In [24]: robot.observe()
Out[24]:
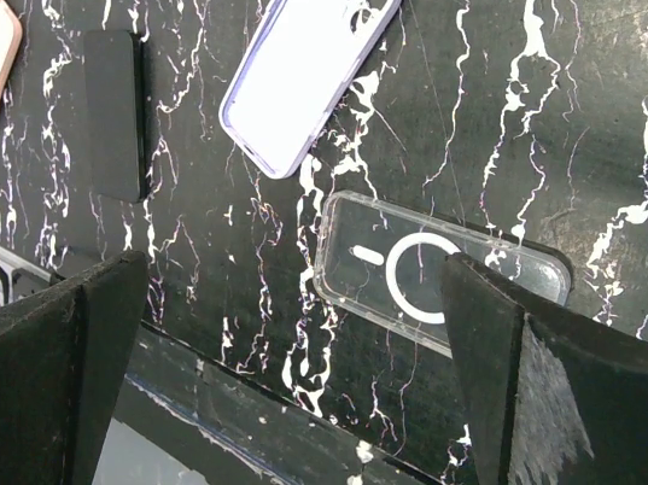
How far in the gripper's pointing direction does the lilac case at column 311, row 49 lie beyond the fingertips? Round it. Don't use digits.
Twenty-one centimetres
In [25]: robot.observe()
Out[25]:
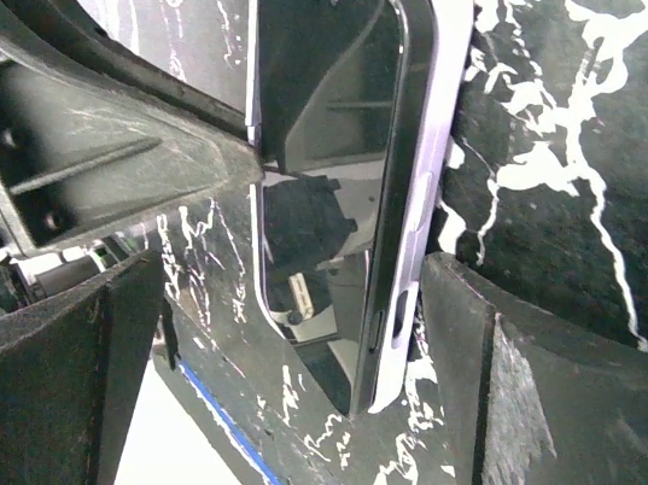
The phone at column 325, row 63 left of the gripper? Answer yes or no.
No
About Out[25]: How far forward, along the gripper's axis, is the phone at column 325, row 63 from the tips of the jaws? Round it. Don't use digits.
Three centimetres
